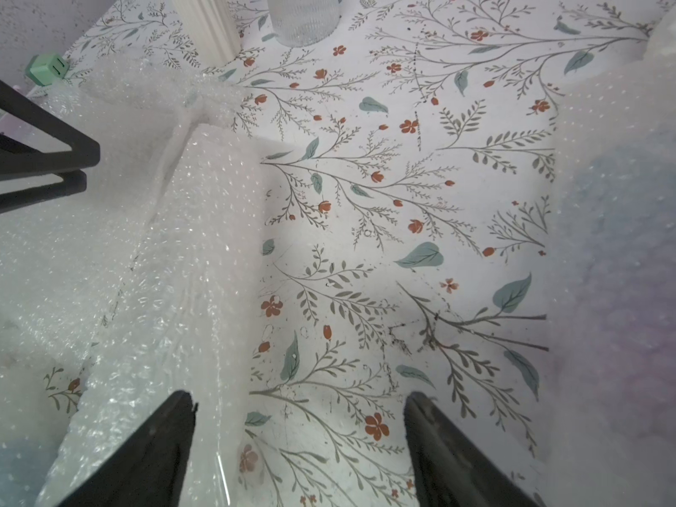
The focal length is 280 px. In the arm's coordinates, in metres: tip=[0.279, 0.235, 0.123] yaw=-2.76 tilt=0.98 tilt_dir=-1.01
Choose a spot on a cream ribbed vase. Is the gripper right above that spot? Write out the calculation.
Cream ribbed vase: pixel (207, 18)
Going straight down, the gripper lands at: (341, 412)
Gap right in the picture ≈ -0.125 m
Gap up in the picture ≈ 0.381 m
Picture right, in the arm's axes = (cos(yaw), sin(yaw)) = (cos(-2.76), sin(-2.76)) = (-0.928, -0.372)
Picture up, in the arm's axes = (-sin(yaw), cos(yaw)) = (0.372, -0.928)
Move = gap right × picture right + gap up × picture up = -0.125 × (-0.928, -0.372) + 0.381 × (0.372, -0.928) = (0.258, -0.307) m
New position = tip + move = (0.279, 0.235) + (0.258, -0.307) = (0.537, -0.072) m
Distance to move = √(0.258² + (-0.307)²) = 0.401 m
Lined up (within 0.02 m)? 0.401 ≥ 0.02, so no
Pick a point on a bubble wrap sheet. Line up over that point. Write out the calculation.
Bubble wrap sheet: pixel (7, 293)
Going straight down, the gripper lands at: (341, 412)
Gap right in the picture ≈ -0.344 m
Gap up in the picture ≈ 0.100 m
Picture right, in the arm's axes = (cos(yaw), sin(yaw)) = (cos(-2.76), sin(-2.76)) = (-0.928, -0.372)
Picture up, in the arm's axes = (-sin(yaw), cos(yaw)) = (0.372, -0.928)
Move = gap right × picture right + gap up × picture up = -0.344 × (-0.928, -0.372) + 0.100 × (0.372, -0.928) = (0.356, 0.035) m
New position = tip + move = (0.279, 0.235) + (0.356, 0.035) = (0.635, 0.270) m
Distance to move = √(0.356² + 0.035²) = 0.358 m
Lined up before moving (within 0.02 m)? 0.358 ≥ 0.02, so no
